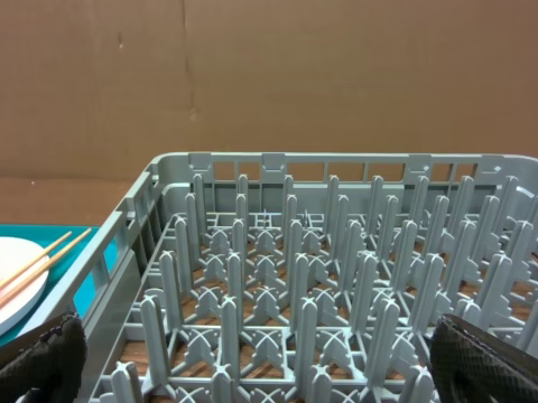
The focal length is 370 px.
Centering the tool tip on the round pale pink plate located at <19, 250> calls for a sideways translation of 262mm left.
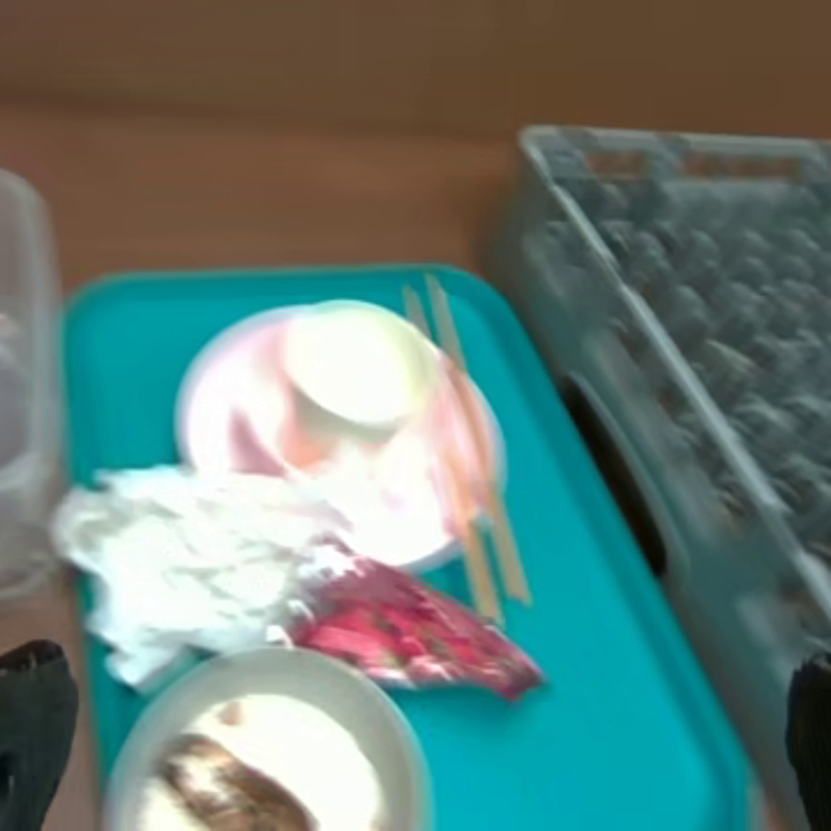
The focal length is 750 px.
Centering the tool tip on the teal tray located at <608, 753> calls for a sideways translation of 91mm right.
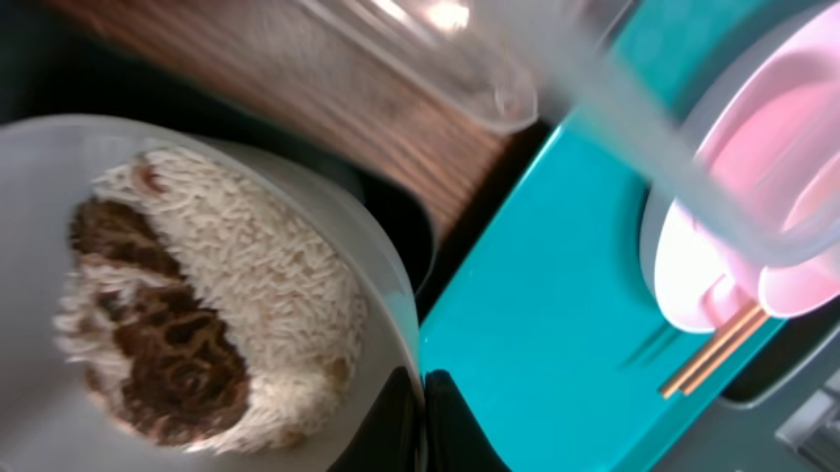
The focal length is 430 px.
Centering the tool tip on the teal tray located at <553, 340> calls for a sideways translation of 75mm right.
